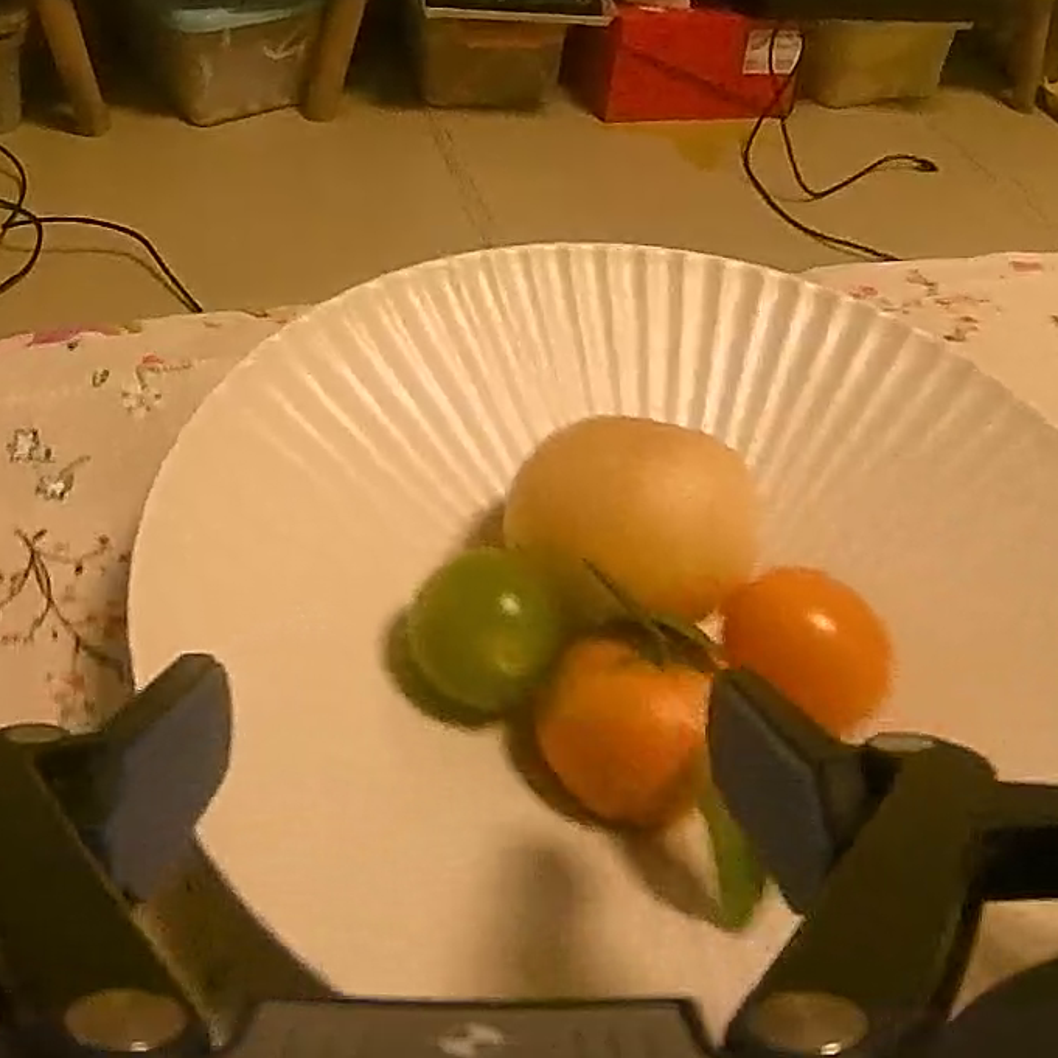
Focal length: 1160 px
Q1. After exchanging the two side halves of this picture, would the left half contain the orange tomato-like fruit located at column 794, row 628?
[a] yes
[b] no
A1. [a]

Q2. Suppose a half-photo thumbnail must include the orange tomato-like fruit located at column 794, row 628. Which half, right or left, should it show?
[a] right
[b] left
A2. [a]

